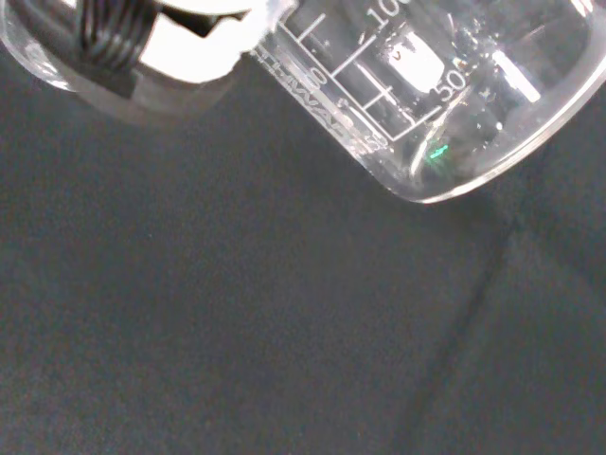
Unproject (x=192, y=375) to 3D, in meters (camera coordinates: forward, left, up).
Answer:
(0.240, 0.047, -0.061)

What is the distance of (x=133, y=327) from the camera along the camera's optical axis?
0.761 ft

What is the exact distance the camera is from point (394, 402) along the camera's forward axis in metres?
0.28

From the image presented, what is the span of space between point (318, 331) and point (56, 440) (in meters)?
0.11

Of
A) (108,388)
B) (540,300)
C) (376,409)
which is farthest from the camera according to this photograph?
(540,300)

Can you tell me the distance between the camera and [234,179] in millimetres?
256

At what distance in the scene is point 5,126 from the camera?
220mm

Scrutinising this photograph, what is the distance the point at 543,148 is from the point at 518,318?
100 millimetres

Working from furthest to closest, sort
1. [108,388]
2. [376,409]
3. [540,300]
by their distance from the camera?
[540,300] > [376,409] > [108,388]

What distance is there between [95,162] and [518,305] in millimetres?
227

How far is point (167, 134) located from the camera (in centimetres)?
24.5

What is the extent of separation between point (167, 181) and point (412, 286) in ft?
0.43

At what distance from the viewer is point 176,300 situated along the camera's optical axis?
24.0 centimetres

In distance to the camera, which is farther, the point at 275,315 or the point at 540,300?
the point at 540,300

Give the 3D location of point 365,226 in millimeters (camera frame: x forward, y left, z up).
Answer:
(282, -29, 1)

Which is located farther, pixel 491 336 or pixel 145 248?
pixel 491 336

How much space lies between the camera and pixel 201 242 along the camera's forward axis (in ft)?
0.81

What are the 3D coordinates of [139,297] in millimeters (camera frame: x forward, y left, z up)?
(234, 67, -28)

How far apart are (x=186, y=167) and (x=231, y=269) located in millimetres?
48

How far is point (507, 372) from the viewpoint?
0.31 metres

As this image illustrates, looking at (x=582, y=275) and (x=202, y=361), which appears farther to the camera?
(x=582, y=275)

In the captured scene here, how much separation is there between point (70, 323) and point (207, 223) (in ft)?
0.22

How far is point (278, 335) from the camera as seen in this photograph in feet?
0.84
